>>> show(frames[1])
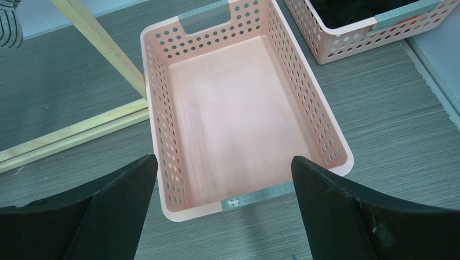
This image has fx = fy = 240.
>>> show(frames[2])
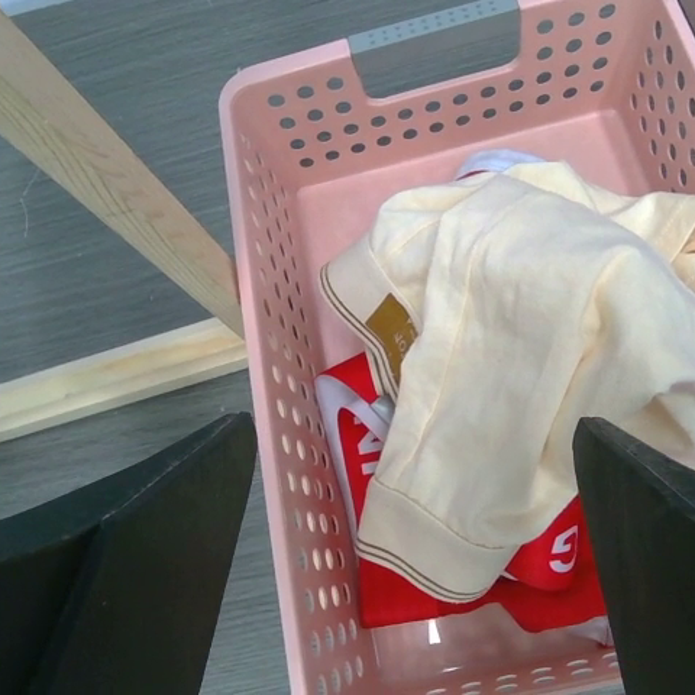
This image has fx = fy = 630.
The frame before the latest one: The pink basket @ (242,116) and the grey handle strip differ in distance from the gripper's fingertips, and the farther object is the pink basket.
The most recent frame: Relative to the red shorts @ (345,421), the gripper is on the right.
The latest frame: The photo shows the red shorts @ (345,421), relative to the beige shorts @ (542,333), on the left.
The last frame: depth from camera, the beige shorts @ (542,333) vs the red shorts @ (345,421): closer
